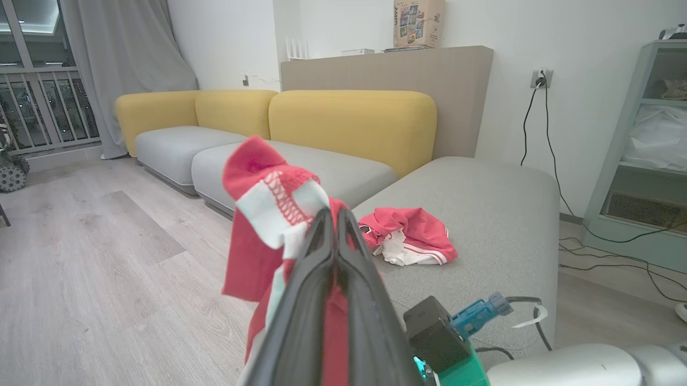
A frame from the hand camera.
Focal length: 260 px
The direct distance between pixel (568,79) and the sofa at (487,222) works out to 1.1 m.
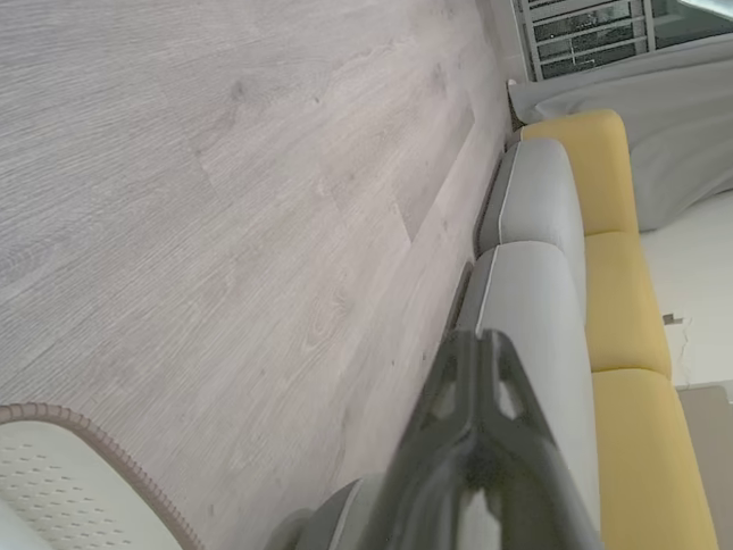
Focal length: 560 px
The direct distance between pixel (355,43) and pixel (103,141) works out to 0.8 m.
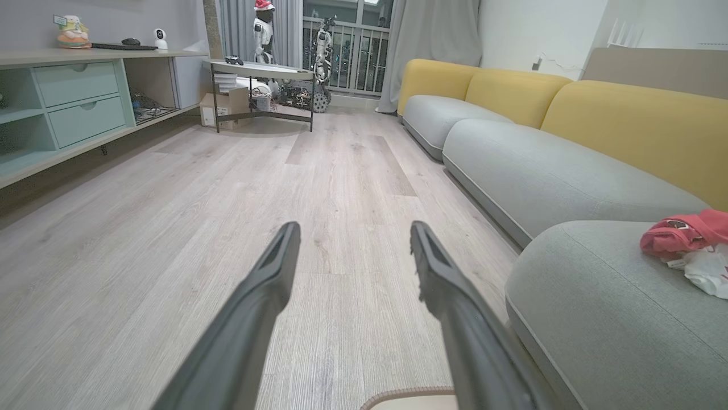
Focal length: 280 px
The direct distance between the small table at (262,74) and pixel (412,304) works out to 1.7 m.
